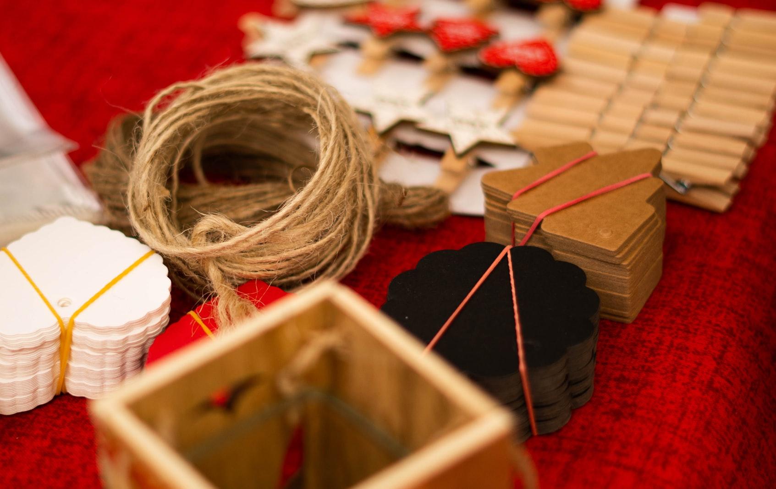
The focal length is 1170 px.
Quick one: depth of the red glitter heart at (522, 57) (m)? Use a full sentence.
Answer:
The camera depth at the red glitter heart at (522, 57) is 0.463 m.
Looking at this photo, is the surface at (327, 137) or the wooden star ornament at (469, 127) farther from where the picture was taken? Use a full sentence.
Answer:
Between the surface at (327, 137) and the wooden star ornament at (469, 127), the more distant from the lens is the wooden star ornament at (469, 127).
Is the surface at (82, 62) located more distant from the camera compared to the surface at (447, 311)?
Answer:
Yes
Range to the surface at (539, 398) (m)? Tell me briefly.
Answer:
The depth of the surface at (539, 398) is 0.339 m.
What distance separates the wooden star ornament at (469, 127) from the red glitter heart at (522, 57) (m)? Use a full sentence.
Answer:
The distance of the wooden star ornament at (469, 127) from the red glitter heart at (522, 57) is about 0.047 m.
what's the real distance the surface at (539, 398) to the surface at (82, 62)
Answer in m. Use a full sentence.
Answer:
distance from the surface at (539, 398) to the surface at (82, 62) is roughly 0.267 m
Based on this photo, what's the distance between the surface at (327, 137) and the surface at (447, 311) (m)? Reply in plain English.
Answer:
Straight-line distance, the surface at (327, 137) to the surface at (447, 311): 0.072 m.
